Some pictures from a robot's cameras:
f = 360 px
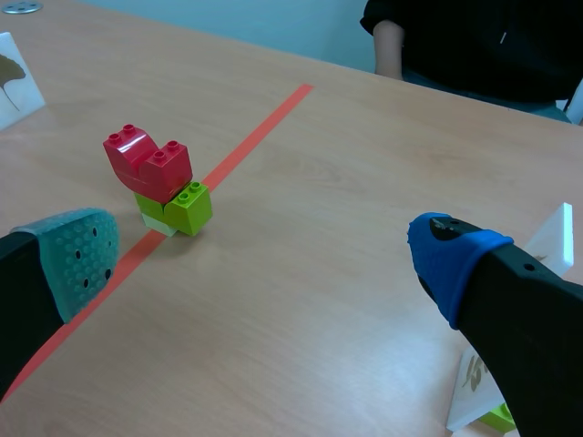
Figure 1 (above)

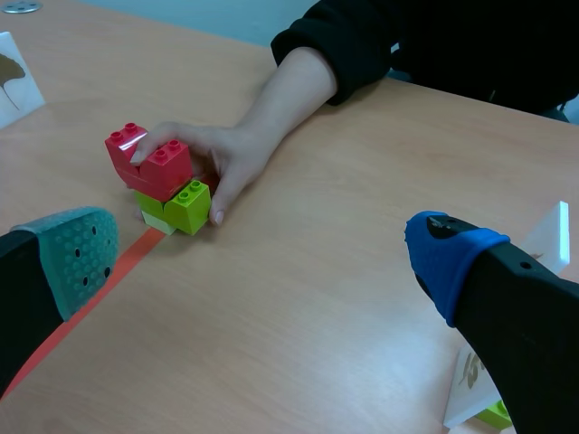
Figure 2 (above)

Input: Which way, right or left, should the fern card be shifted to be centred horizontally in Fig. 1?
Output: right
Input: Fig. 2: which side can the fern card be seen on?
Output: left
